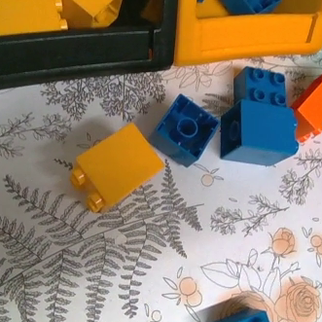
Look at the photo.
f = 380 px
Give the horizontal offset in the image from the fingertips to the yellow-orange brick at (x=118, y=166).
2.9 cm left, approximately.
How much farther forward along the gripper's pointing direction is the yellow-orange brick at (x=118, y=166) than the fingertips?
Estimated 10.6 cm.
